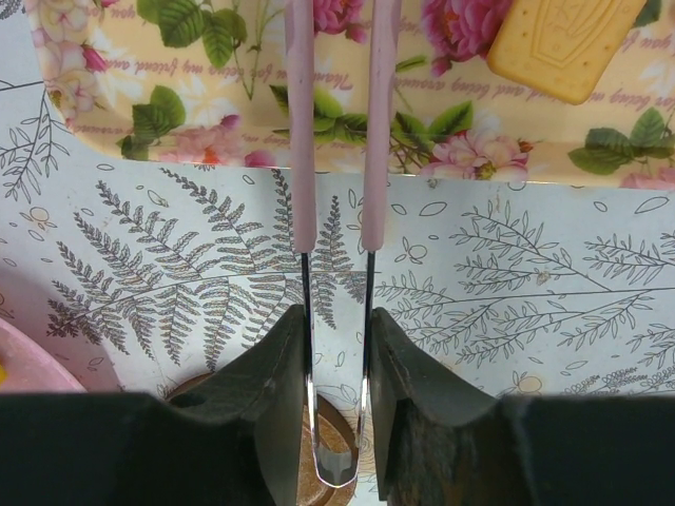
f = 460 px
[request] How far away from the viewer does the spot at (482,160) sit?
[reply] 6.0 inches
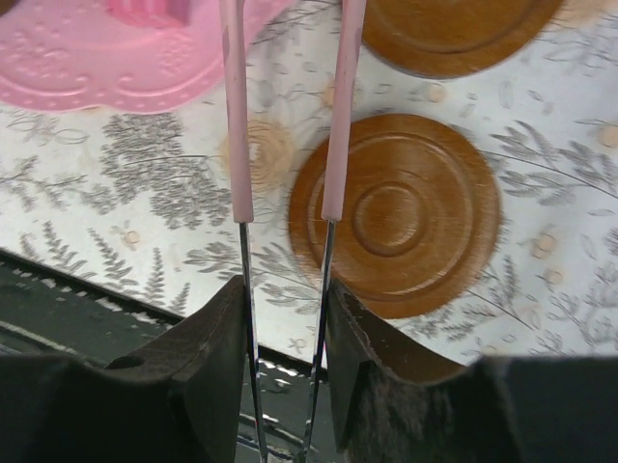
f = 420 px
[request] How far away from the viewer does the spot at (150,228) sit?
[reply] 9.6 inches
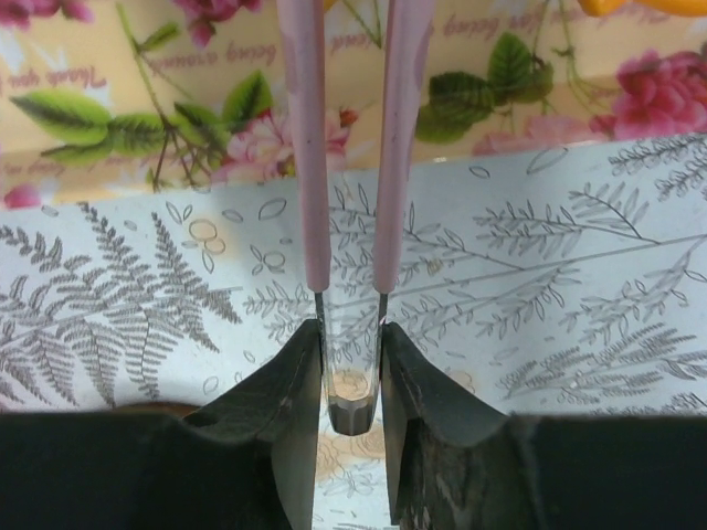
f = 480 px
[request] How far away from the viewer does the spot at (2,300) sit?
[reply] 6.9 inches
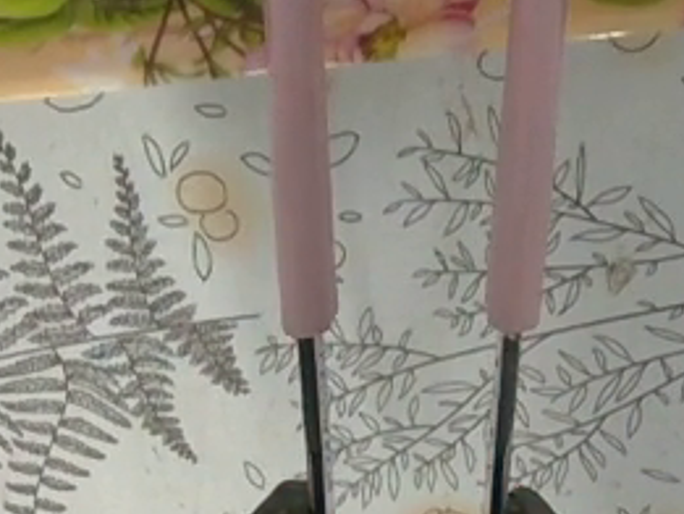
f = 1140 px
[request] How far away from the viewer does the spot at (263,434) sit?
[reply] 8.6 inches
